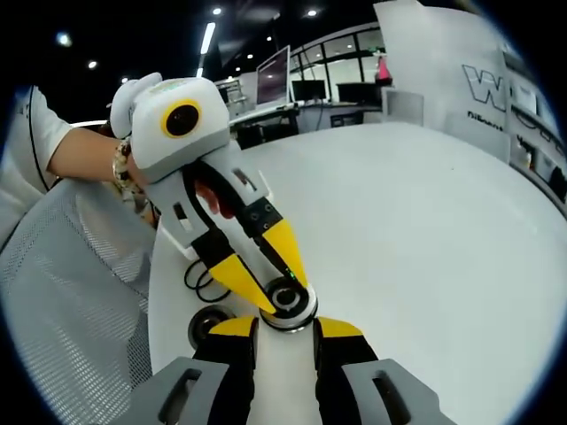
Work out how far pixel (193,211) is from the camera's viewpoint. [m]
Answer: ~0.118 m
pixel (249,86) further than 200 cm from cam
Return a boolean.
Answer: true
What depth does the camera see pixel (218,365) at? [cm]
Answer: ~5.0 cm
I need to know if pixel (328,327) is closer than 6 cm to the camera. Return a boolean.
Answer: false
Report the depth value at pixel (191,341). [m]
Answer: ~0.104 m
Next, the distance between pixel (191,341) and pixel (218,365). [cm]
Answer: ~7.7 cm
